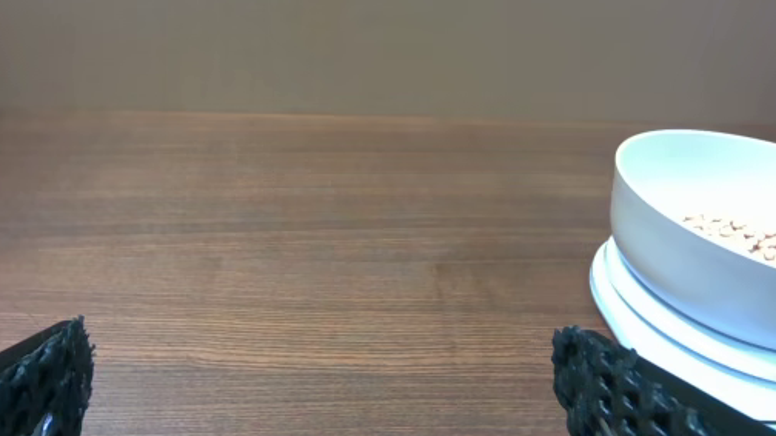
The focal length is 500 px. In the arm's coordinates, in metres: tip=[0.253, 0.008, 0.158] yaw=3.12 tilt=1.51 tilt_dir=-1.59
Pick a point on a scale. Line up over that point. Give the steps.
Scale: pixel (770, 382)
Going straight down, the gripper lands: below the image
Error right in the image ≈ 0.233 m
Error up in the image ≈ 0.109 m
Image right, in the arm's axes = (cos(yaw), sin(yaw)) = (cos(3.12), sin(3.12)) = (-1.000, 0.022)
Image up, in the arm's axes = (-sin(yaw), cos(yaw)) = (-0.022, -1.000)
Move = error right * image right + error up * image up = 0.233 * (-1.000, 0.022) + 0.109 * (-0.022, -1.000) = (-0.235, -0.104) m
New position = tip + move = (0.253, 0.008) + (-0.235, -0.104) = (0.018, -0.096) m
Distance to move = sqrt((-0.235)^2 + (-0.104)^2) = 0.257 m
Lined up before moving (within 0.02 m)? 0.257 >= 0.02, so no
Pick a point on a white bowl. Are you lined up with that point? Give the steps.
White bowl: pixel (689, 171)
Going straight down, the gripper lands: below the image
Error right in the image ≈ 0.257 m
Error up in the image ≈ 0.248 m
Image right, in the arm's axes = (cos(yaw), sin(yaw)) = (cos(3.12), sin(3.12)) = (-1.000, 0.022)
Image up, in the arm's axes = (-sin(yaw), cos(yaw)) = (-0.022, -1.000)
Move = error right * image right + error up * image up = 0.257 * (-1.000, 0.022) + 0.248 * (-0.022, -1.000) = (-0.262, -0.242) m
New position = tip + move = (0.253, 0.008) + (-0.262, -0.242) = (-0.009, -0.234) m
Distance to move = sqrt((-0.262)^2 + (-0.242)^2) = 0.357 m
Lined up (within 0.02 m)? 0.357 >= 0.02, so no
